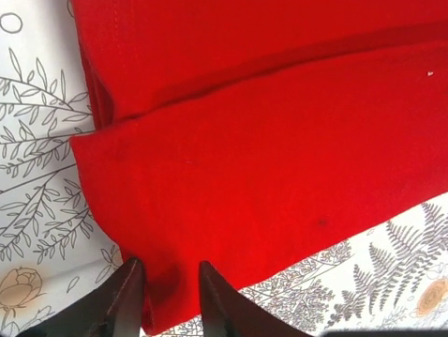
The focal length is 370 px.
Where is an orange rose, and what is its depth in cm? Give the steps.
Location: (434, 293)
Edges: (418, 315), (445, 279)
Apparent span = √((445 − 418)² + (315 − 279)²) = 45 px
Real span ≈ 4.0 cm
Distance = focal length × real span ÷ apparent span = 370 × 4.0 ÷ 45 = 32.9 cm
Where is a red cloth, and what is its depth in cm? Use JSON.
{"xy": [296, 120], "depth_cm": 16.8}
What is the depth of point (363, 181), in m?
0.21
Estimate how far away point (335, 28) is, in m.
0.16
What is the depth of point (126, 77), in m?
0.12
